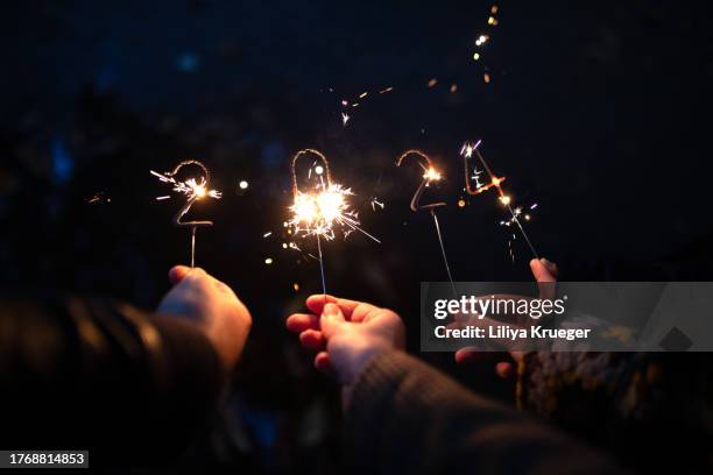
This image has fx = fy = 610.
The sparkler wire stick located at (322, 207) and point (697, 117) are 39.0 cm apart.
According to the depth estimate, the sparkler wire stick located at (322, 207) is 56.1 cm from the camera.
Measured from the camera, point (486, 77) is 59.0 cm away.
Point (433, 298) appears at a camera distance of 57.4 cm.
